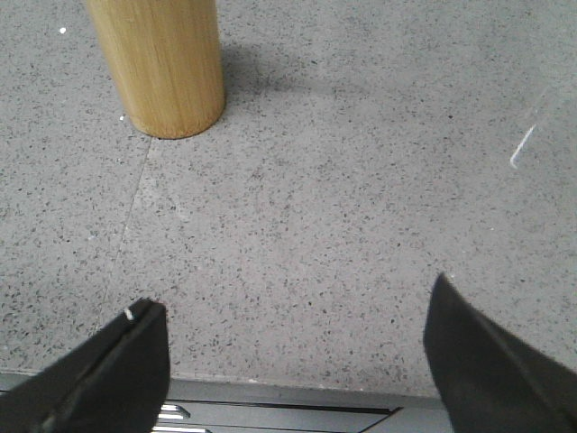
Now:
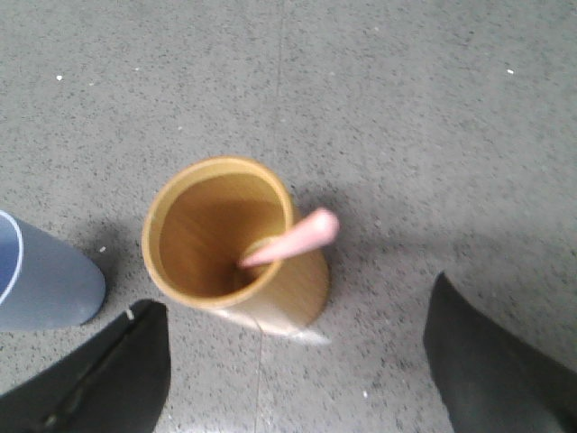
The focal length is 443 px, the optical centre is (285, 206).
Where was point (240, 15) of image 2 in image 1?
out of view
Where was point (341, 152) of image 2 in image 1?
[248, 24]
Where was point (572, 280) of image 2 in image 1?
[420, 116]
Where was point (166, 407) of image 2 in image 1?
[36, 188]
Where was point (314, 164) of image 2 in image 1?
[223, 29]
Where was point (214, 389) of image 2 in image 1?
[93, 175]
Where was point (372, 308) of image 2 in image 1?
[259, 126]
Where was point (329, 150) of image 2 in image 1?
[237, 20]
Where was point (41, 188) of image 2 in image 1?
out of view
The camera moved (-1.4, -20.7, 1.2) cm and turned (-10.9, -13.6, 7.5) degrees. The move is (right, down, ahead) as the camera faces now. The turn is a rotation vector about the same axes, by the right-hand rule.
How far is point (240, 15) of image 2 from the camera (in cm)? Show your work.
Match in image 1: out of view, so can't triangulate
Depth by eye ≈ 45.9 cm
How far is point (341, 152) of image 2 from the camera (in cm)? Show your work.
Match in image 1: (248, 24)
Lens distortion: small
With the camera's turn undone = (248, 24) rotated by (10.9, 13.6, -7.5) degrees = (323, -85)
Parallax in y = -85 - 152 = -237 px
Pixels from centre = -85 - 206 = -291 px
Depth = (focal length * move down - pixels from centre * move ahead) / parallax = (443 * (-20.7) - (-291) * 1.2) / (-237) = (-9170.1 - (-349.2)) / (-237) = -8820.9 / (-237) = 37.2 cm
